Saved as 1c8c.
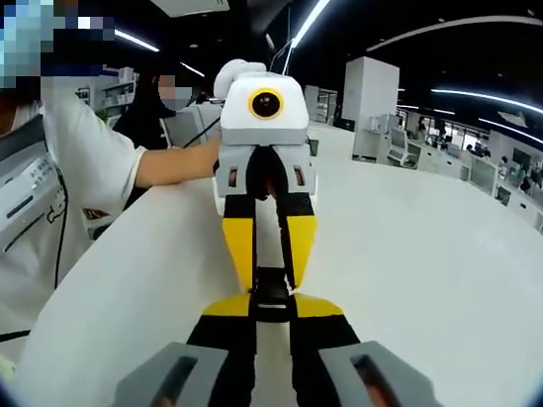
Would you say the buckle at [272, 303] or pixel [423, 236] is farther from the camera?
pixel [423, 236]
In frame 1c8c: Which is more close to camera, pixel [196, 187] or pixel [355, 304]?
pixel [355, 304]
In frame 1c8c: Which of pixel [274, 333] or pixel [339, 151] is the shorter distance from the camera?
pixel [274, 333]
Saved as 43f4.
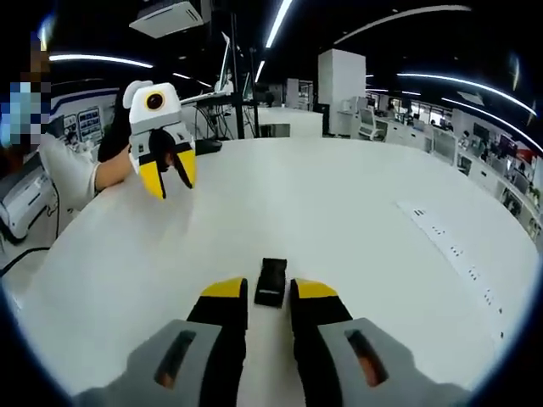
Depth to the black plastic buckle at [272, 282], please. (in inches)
5
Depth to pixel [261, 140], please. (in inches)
22
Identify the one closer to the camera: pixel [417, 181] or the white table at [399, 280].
white table at [399, 280]
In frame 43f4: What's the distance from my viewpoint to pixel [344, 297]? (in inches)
4
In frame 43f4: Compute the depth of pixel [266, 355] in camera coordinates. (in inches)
3
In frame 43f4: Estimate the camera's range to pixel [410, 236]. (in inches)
6
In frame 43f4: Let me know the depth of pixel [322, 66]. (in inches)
151
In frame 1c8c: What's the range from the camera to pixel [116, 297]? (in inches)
5
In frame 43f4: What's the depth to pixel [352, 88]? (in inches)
144
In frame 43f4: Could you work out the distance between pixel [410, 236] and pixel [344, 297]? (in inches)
5
